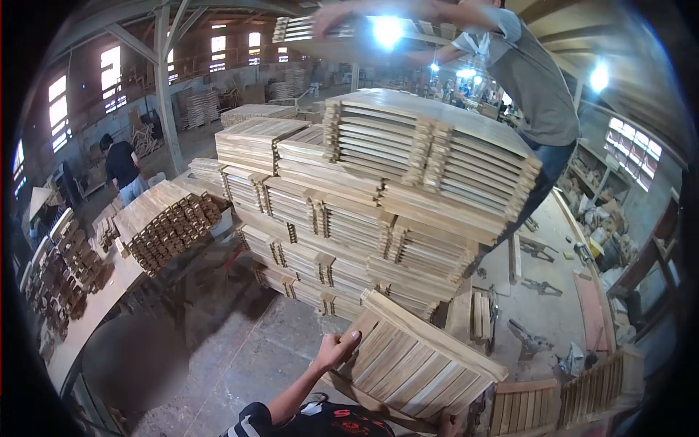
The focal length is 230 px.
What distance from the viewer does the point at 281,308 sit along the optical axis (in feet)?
5.37

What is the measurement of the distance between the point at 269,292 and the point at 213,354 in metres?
0.75

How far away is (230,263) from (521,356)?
7.505ft

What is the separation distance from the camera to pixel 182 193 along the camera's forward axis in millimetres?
914

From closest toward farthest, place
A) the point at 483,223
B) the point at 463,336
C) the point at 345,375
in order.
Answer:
the point at 345,375, the point at 483,223, the point at 463,336

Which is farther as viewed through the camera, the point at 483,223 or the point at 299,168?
the point at 299,168

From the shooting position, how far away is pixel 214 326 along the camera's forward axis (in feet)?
4.61

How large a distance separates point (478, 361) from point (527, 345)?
0.73 metres

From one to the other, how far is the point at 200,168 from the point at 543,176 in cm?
194.8

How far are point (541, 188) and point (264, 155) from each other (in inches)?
45.69

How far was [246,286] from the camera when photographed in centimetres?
182.1

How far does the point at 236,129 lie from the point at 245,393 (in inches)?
65.34

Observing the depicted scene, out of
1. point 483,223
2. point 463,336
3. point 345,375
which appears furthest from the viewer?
point 463,336

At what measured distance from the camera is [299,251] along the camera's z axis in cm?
115.7

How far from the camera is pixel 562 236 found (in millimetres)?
1423

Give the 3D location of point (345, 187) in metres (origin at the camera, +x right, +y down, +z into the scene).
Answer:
(-0.036, -0.120, 0.805)

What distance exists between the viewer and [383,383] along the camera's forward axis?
44.9cm

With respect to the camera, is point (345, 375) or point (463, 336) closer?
point (345, 375)

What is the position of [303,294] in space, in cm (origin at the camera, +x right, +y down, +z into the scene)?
(-36.3, 52.1, 148.6)

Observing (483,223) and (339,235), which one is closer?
(483,223)

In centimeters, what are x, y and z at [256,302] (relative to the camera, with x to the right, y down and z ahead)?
(-85.8, 71.3, 171.6)

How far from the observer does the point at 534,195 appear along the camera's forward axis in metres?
0.67

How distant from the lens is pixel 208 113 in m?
6.01
